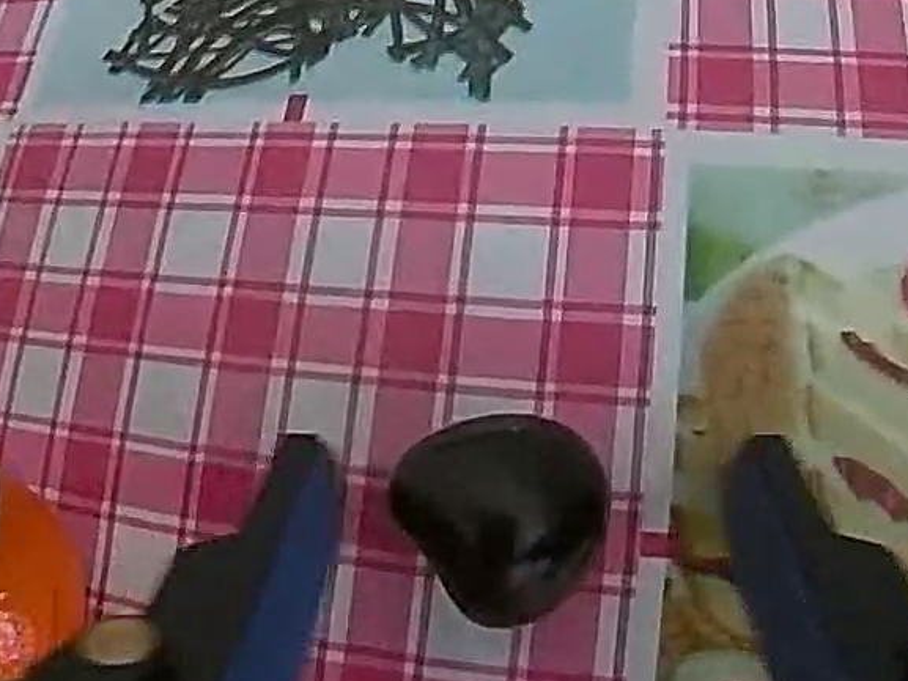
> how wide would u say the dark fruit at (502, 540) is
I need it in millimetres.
about 25 mm
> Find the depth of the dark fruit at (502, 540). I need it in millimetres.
about 107 mm
